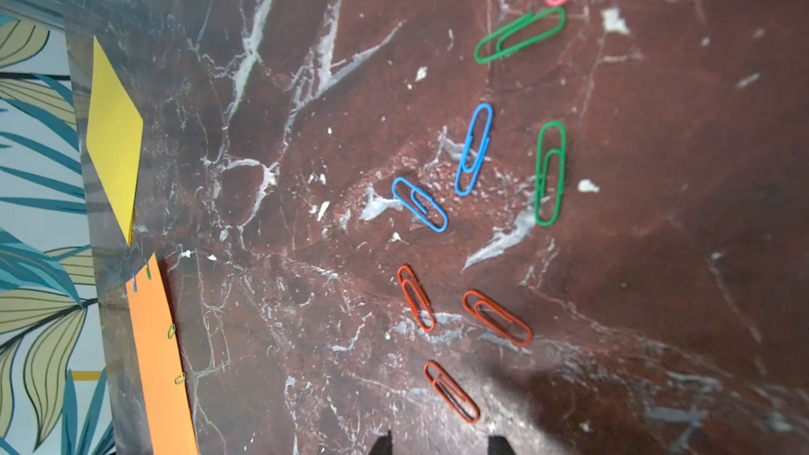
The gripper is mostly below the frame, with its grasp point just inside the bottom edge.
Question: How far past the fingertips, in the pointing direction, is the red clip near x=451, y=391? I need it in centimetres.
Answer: About 3.0 cm.

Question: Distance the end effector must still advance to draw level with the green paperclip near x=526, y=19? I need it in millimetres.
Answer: The green paperclip near x=526, y=19: 57 mm.

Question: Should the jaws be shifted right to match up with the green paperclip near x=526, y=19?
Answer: Yes.

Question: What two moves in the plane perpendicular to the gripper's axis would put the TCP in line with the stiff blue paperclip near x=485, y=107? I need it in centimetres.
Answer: The gripper should go 1.5 cm right and 8.8 cm up.

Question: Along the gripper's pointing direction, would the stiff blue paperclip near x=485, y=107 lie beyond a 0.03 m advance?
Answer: Yes.

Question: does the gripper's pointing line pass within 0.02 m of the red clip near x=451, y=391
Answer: Yes.

